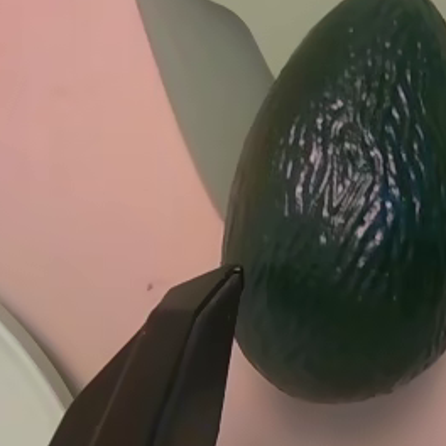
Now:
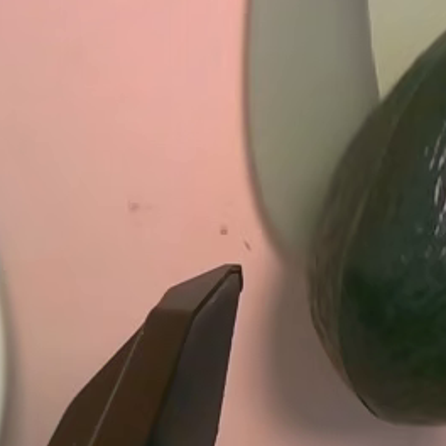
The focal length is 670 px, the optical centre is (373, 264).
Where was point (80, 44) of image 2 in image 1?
[56, 170]
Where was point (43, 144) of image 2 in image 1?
[61, 259]
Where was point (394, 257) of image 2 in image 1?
[281, 266]
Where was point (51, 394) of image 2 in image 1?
out of view
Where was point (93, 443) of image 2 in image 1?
on the gripper
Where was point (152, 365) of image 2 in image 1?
on the gripper
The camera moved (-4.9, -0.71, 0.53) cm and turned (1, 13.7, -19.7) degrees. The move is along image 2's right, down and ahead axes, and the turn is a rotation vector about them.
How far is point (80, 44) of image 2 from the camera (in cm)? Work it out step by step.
Match in image 1: (56, 170)
Lens distortion: small
With the camera's turn undone = (56, 170) rotated by (-1, -13.7, 19.7) degrees = (-104, 22)
Disparity in x = -104 − 80 = -184 px
Pixels from centre = -104 − 373 = -477 px
Depth = (focal length × move right − pixels from centre × move ahead) ÷ disparity = (670 × (-4.9) − (-477) × 0.53) ÷ (-184) = (-3283 − (-252.81)) ÷ (-184) = -3030.19 ÷ (-184) = 16.5 cm
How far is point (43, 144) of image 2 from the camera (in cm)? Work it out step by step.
Match in image 1: (61, 259)
Lens distortion: small
With the camera's turn undone = (61, 259) rotated by (-1, -13.7, 19.7) degrees = (-137, 119)
Disparity in x = -137 − 43 = -180 px
Pixels from centre = -137 − 373 = -510 px
Depth = (focal length × move right − pixels from centre × move ahead) ÷ disparity = (670 × (-4.9) − (-510) × 0.53) ÷ (-180) = (-3283 − (-270.3)) ÷ (-180) = -3012.7 ÷ (-180) = 16.7 cm
